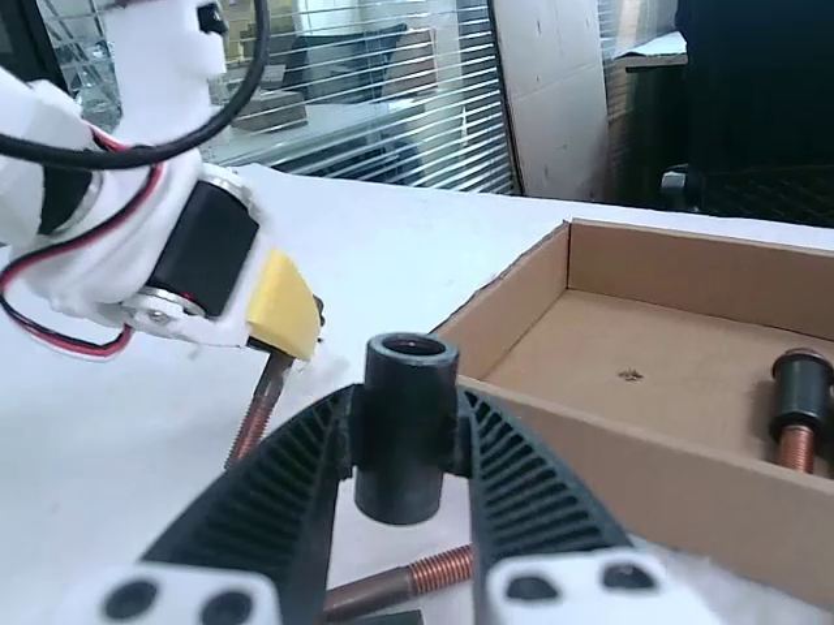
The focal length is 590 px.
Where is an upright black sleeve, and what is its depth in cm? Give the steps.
Location: (407, 422)
Edge pixels: (409, 333), (409, 525)
Apparent size = 525 - 333 = 192 px
Physical size ≈ 3.9 cm
Depth = focal length * physical size / apparent size = 590 * 3.9 / 192 = 12.0 cm
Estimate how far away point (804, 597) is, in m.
0.165
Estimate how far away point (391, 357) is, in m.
0.111
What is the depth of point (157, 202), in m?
0.161
